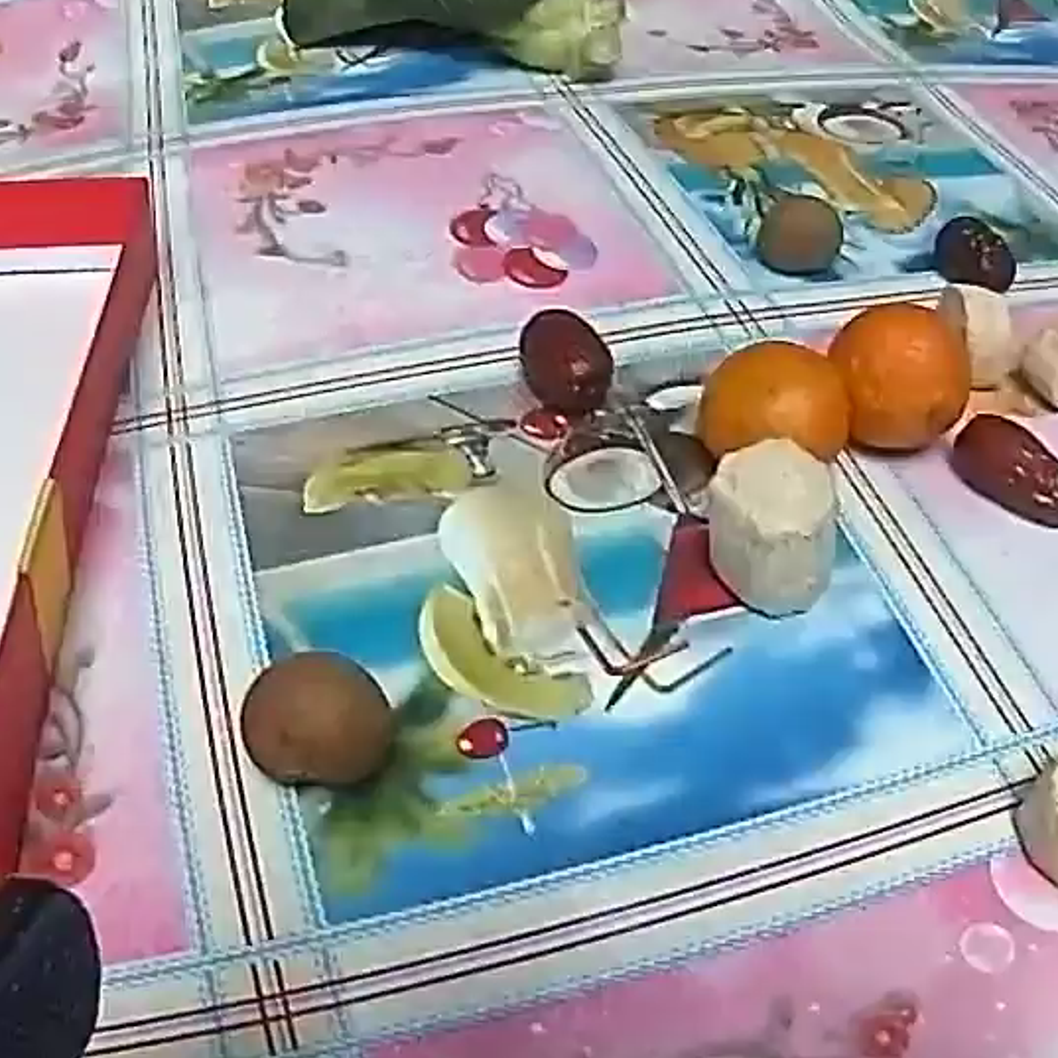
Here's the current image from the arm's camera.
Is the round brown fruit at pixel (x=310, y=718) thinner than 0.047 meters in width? Yep
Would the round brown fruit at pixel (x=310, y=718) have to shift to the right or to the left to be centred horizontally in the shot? right
